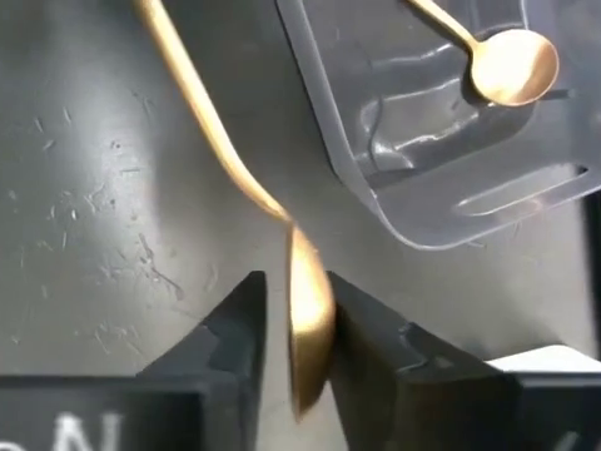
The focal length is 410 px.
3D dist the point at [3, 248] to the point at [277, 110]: 6.7 inches
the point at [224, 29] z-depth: 8.2 inches
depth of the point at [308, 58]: 8.5 inches
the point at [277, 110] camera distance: 8.8 inches
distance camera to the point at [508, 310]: 10.9 inches
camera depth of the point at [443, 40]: 8.9 inches
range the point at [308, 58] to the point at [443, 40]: 2.9 inches
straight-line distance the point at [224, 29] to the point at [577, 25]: 7.6 inches
